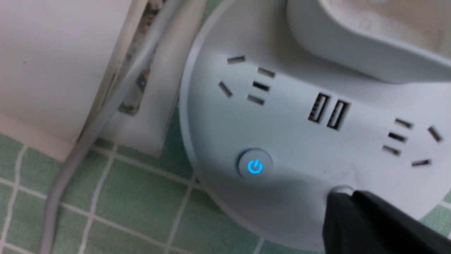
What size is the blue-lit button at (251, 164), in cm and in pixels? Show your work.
Physical span ≈ 1.6 cm
Edge pixels: (236, 164), (272, 164)
Apparent span = 272 - 236 = 36 px
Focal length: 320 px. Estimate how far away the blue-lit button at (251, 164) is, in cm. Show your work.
Distance from the camera = focal length · physical span / apparent span = 320 · 1.6 / 36 = 14.2 cm
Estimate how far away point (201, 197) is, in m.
0.176
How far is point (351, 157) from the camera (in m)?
0.142
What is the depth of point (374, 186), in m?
0.144
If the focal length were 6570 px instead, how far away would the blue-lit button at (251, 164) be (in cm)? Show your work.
Distance from the camera = focal length · physical span / apparent span = 6570 · 1.6 / 36 = 292.0 cm
